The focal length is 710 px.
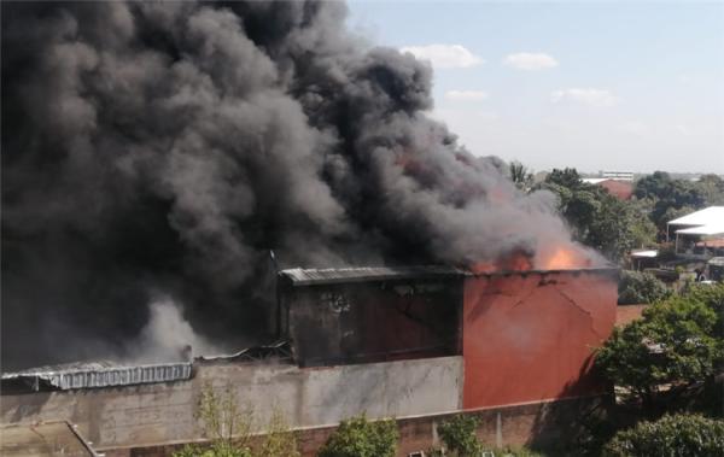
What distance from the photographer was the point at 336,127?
21.7m

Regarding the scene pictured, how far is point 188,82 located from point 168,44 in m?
1.54

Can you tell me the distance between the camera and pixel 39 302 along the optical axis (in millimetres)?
19609

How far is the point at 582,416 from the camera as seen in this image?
18.7 m

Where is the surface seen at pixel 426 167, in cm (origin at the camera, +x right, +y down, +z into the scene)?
(189, -181, 2083)

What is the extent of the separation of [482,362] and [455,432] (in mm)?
1891

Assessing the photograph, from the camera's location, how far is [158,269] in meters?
20.5

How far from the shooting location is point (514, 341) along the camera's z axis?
1788 centimetres

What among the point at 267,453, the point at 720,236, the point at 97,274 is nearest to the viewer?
the point at 267,453

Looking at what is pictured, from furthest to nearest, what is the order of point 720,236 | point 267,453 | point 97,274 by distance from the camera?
point 720,236 → point 97,274 → point 267,453

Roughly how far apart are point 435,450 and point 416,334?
2852 millimetres

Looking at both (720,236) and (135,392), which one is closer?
(135,392)

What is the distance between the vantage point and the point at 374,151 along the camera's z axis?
20656 millimetres

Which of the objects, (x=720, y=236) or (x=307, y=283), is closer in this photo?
(x=307, y=283)

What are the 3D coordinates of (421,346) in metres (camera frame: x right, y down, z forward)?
(1.52, 3.01, 18.08)

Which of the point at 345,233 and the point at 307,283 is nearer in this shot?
the point at 307,283

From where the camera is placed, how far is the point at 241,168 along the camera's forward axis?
66.0 feet

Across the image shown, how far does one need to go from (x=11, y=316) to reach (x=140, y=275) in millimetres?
3550

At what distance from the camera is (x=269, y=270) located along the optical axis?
20094 mm

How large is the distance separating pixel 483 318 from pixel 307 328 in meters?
4.33

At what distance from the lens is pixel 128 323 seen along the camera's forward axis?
19562 mm

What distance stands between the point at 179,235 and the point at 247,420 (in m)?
6.39

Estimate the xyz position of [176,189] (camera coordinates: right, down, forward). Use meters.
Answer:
(-4.83, -1.01, 18.50)
